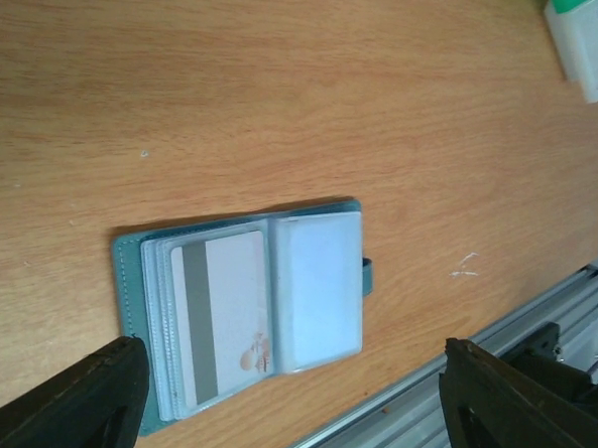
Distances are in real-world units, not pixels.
### Distance of pixel (271, 268) relative to pixel (61, 411)? Roughly is fine.
16 centimetres

### What's the camera depth reading for pixel (73, 270)? Roughly is fine.
17 centimetres

### depth of pixel (23, 196)
Roughly is fine.
16 centimetres

### how far between pixel (23, 196) and pixel (284, 39)
Roughly is fine.
15 centimetres

### What distance separates pixel (61, 411) from the camera? Roughly is fine.
6 centimetres

